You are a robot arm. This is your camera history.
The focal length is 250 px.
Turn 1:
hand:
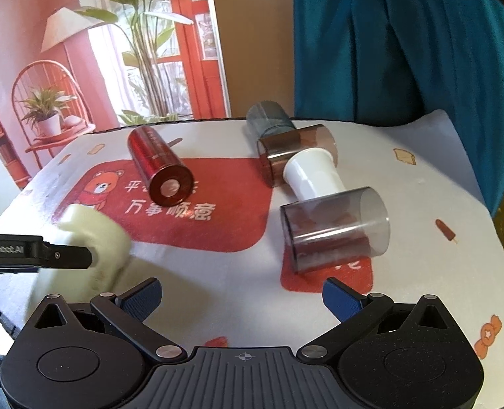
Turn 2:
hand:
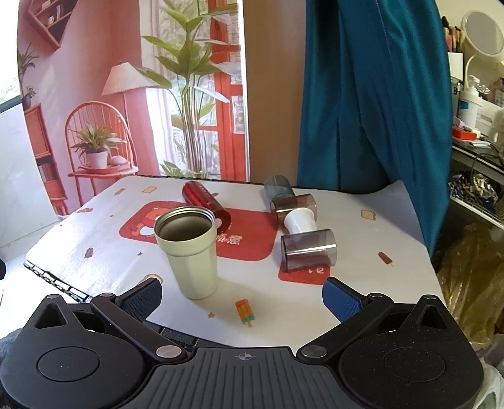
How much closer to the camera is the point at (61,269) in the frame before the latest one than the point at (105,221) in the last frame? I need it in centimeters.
42.0 centimetres

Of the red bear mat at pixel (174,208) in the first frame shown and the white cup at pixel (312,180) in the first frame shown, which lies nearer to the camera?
the white cup

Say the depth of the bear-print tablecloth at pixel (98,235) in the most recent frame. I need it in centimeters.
52.6 centimetres

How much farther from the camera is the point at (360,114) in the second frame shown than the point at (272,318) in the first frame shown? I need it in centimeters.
29.1 centimetres

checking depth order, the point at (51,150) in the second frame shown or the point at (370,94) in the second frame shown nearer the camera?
the point at (370,94) in the second frame shown

